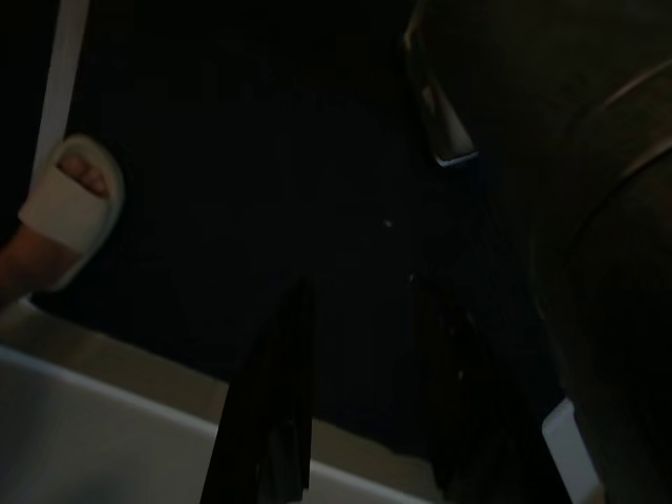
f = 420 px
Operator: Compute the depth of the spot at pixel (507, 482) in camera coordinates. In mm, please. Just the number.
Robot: 64
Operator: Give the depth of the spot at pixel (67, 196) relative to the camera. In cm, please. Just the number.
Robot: 48.4
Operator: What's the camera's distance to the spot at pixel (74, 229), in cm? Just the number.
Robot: 49.4
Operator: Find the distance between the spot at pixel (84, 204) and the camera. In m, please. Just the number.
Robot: 0.490
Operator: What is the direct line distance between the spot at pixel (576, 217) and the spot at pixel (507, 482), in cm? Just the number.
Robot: 6.7
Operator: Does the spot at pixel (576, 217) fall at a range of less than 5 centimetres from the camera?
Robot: nope
